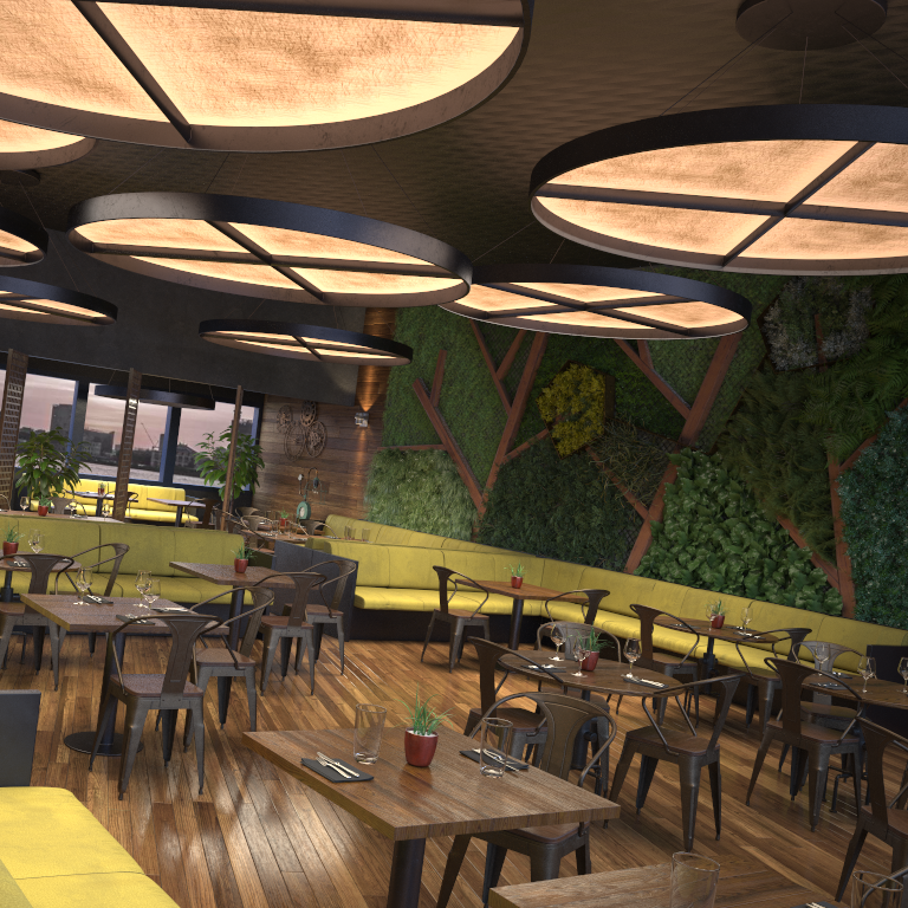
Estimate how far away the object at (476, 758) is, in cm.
364.5
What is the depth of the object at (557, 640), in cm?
606.3
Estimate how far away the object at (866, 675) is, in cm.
625.4
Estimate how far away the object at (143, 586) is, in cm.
610.9
